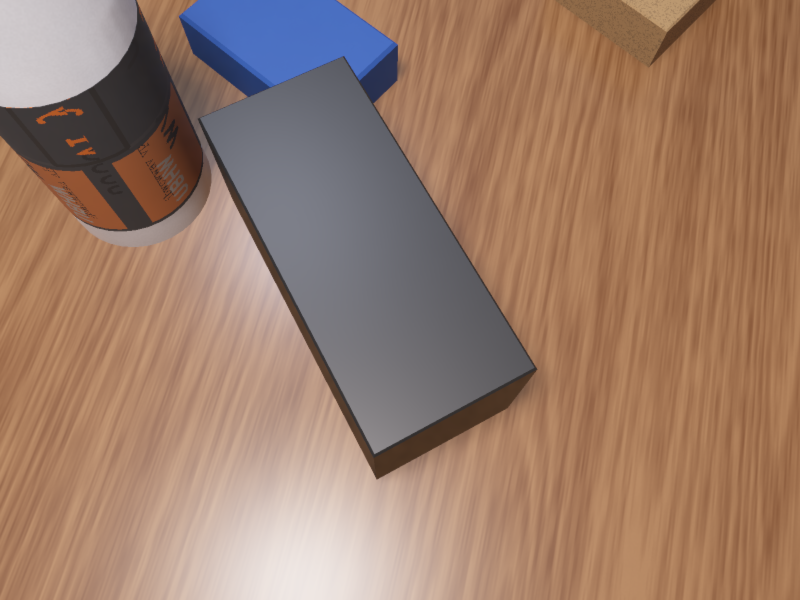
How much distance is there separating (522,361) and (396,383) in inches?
1.53

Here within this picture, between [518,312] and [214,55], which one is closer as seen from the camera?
[518,312]

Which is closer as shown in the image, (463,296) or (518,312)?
(463,296)

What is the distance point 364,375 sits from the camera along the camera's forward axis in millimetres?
218

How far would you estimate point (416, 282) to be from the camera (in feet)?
0.750

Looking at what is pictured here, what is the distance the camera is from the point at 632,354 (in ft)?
0.936

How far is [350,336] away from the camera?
0.222 meters

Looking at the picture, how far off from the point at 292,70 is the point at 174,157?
0.065m

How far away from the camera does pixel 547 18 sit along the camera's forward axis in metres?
0.340

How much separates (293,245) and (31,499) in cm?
13.8

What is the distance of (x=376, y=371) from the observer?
0.717 ft

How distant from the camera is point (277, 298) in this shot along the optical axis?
0.291 m

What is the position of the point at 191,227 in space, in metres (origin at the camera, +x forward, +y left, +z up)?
(0.301, 0.087, 0.030)

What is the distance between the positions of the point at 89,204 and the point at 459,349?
0.477 ft

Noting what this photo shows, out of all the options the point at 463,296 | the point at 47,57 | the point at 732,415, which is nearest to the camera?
the point at 47,57

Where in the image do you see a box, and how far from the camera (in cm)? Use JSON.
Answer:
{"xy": [366, 265], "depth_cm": 23.0}

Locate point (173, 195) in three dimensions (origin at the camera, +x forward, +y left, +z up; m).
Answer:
(0.278, 0.087, 0.040)

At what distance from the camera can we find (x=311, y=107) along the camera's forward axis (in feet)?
0.820
